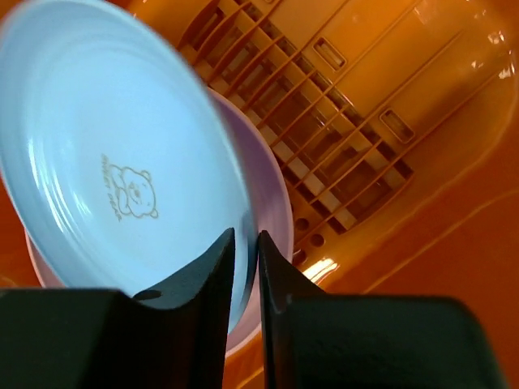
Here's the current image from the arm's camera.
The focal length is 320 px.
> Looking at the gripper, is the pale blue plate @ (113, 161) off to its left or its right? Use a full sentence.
Relative to the end effector, the pale blue plate @ (113, 161) falls on the left.
